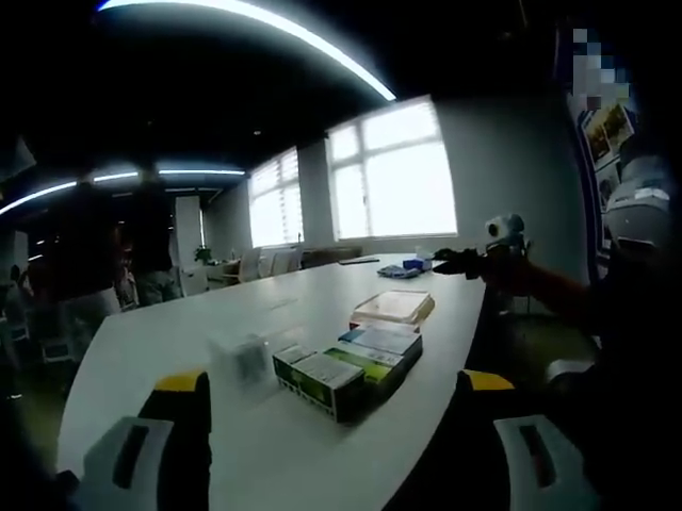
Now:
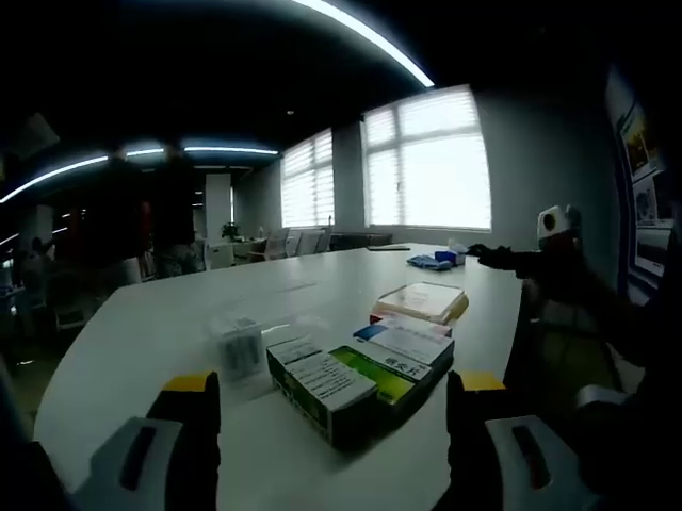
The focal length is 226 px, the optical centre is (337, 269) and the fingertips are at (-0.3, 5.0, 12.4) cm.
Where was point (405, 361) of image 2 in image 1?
[382, 354]
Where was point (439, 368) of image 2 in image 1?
[411, 357]
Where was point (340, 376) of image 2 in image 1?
[336, 367]
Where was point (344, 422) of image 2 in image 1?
[344, 396]
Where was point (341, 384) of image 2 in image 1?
[338, 372]
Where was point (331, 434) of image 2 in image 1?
[335, 409]
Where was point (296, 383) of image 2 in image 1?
[303, 376]
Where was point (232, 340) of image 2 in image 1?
[243, 351]
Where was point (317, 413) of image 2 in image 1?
[321, 395]
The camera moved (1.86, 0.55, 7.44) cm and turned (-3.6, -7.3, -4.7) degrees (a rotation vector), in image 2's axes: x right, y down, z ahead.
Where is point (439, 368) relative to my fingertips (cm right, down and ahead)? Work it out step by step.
Match in image 1: (411, 357)
Lens distortion: too large to triangulate
Estimated depth ≈ 24.4 cm
Right of the camera ≈ 12.9 cm
Down from the camera ≈ 12.5 cm
From the fingertips = (right, down, depth) − fingertips = (12.9, 12.5, 24.4) − (-0.3, 5.0, 12.4) = (13.2, 7.5, 12.0) cm
Is that point where the fingertips would close? no
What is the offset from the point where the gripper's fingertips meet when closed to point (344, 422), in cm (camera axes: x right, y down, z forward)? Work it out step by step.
Match in image 1: (344, 396)
Lens distortion: too large to triangulate
Estimated depth ≈ 15.2 cm
Right of the camera ≈ 0.6 cm
Down from the camera ≈ 12.3 cm
From the fingertips = (right, down, depth) − fingertips = (0.6, 12.3, 15.2) − (-0.3, 5.0, 12.4) = (0.9, 7.3, 2.8) cm
Is that point where the fingertips would close? no
